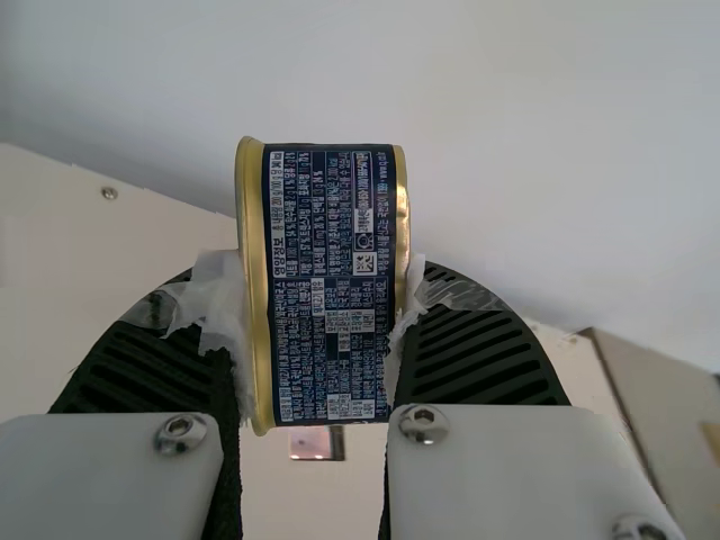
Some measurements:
1. Between the dark blue label at column 326, row 293 and the surface at column 295, row 91, what's closest to the camera?
the dark blue label at column 326, row 293
2. How far away from the viewer does the surface at column 68, row 226 sit?
375 millimeters
3. The surface at column 668, row 239 is how far from the camera?
710 millimeters
4. Report the depth value at the surface at column 171, row 110.
435 millimeters
5. I need the actual distance from the surface at column 668, row 239 to the dark blue label at column 326, row 293, not the on-screen one.
785 millimeters
6. What is the distance between the camera and the surface at column 694, row 313?
979 millimeters
